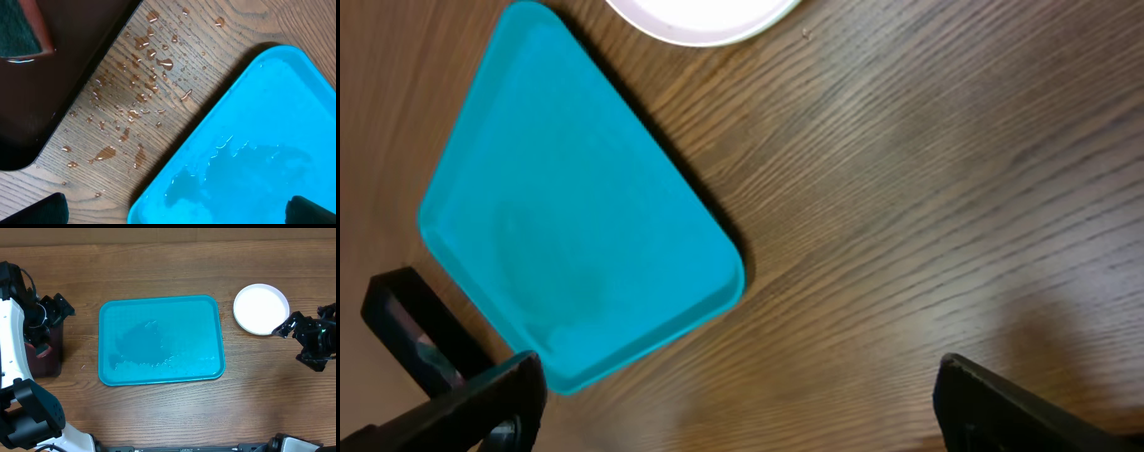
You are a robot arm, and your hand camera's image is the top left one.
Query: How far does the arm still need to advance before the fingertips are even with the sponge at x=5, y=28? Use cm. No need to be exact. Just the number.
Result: 11
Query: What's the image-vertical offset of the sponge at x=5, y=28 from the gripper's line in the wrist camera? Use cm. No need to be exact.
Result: up: 6
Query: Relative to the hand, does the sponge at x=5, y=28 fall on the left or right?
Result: left
